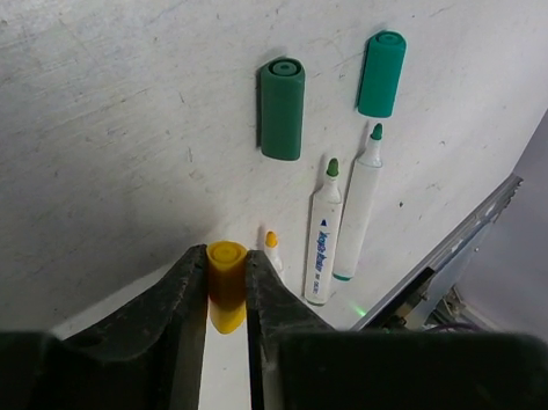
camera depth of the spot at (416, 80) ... 8.2 in
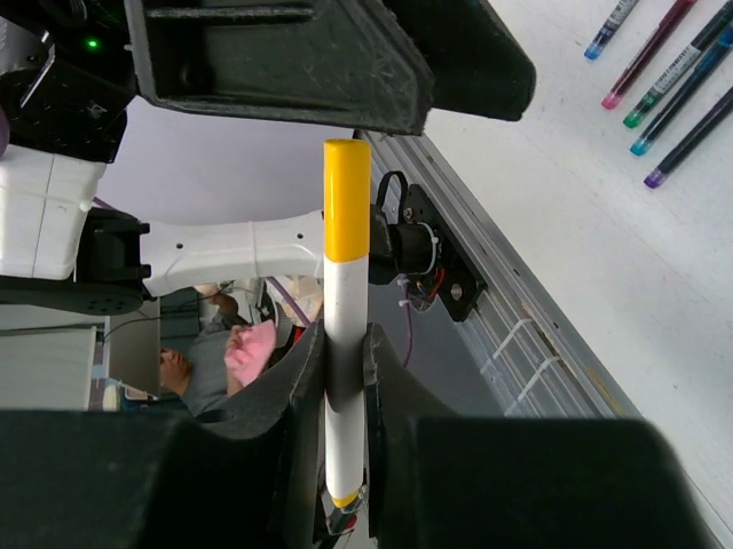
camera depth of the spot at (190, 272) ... 17.6 in
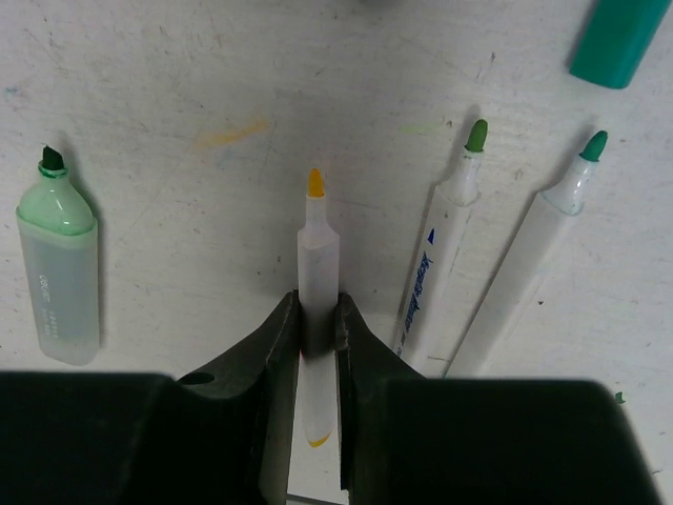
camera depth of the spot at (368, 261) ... 5.4 in
